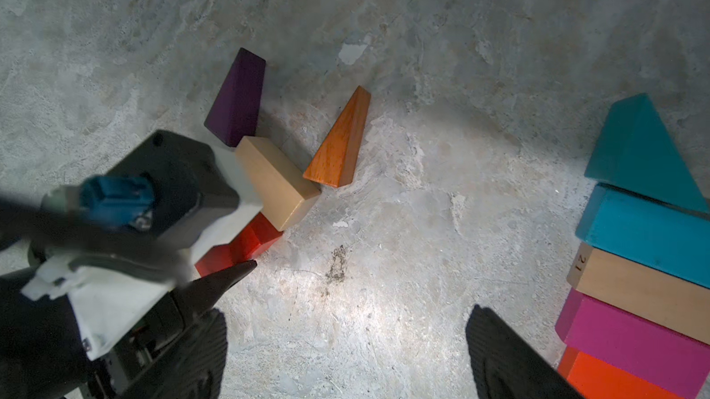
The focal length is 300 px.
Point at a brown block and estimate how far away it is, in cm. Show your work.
Position in the image: (624, 286)
Edge pixels: (659, 323), (676, 277)
Size in pixels = √((676 - 659)² + (323 - 277)²) = 49 px
True size ≈ 2.4 cm
Distance from the camera = focal length × true size / size in pixels = 300 × 2.4 / 49 = 14.7 cm
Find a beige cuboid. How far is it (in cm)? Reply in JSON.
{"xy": [289, 194], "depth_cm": 19.5}
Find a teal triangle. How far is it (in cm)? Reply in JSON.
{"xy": [636, 160], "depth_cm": 14.5}
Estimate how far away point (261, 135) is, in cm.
22.9
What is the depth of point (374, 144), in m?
0.204
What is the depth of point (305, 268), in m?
0.222
